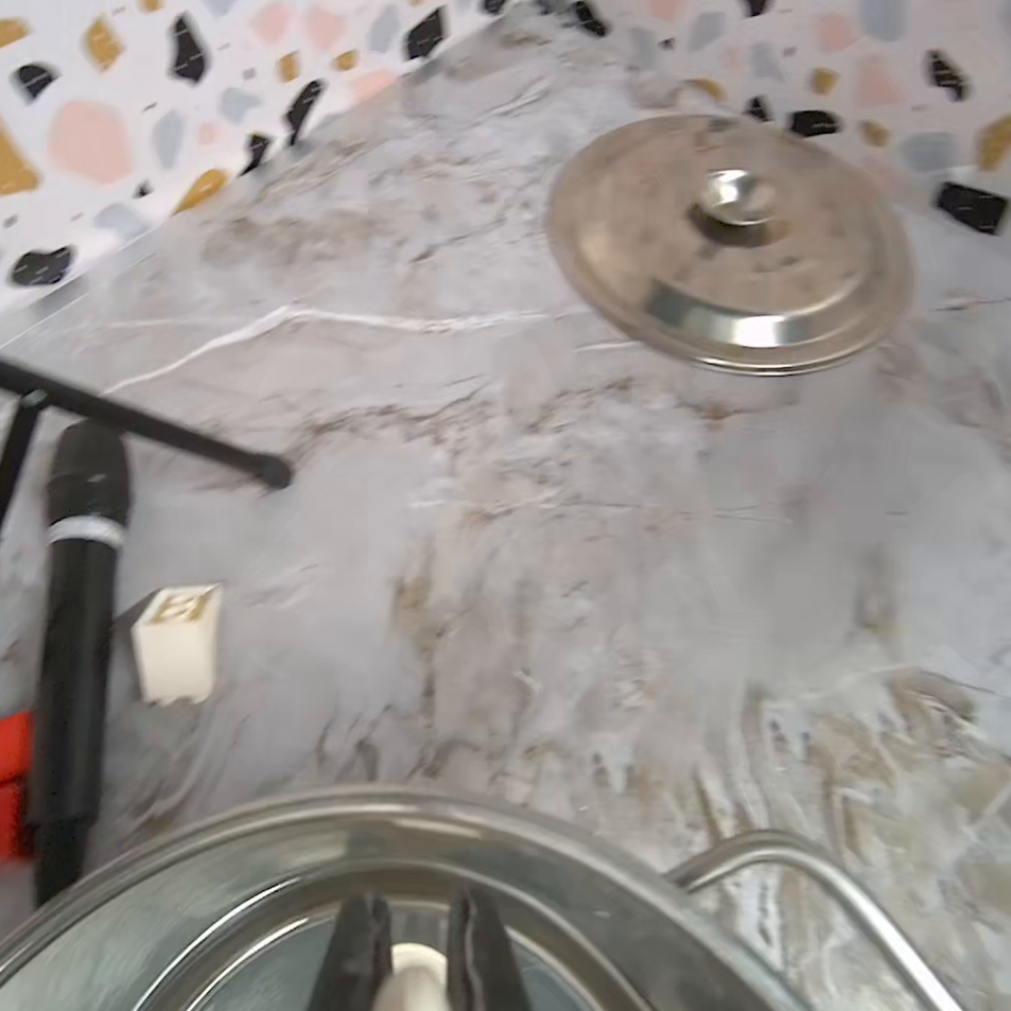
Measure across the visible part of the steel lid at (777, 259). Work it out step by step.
Real span ≈ 26.5 cm
Edges: (557, 181), (907, 305)
Span in the image = √((907 − 557)² + (305 − 181)²) = 371 px
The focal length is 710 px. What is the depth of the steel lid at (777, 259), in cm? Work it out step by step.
Depth = focal length × real span / span in the image = 710 × 26.5 / 371 = 50.7 cm
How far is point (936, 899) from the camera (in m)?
0.328
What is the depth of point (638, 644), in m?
0.384
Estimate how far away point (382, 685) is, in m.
0.371
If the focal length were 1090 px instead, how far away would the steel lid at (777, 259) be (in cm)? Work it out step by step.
Depth = focal length × real span / span in the image = 1090 × 26.5 / 371 = 77.9 cm
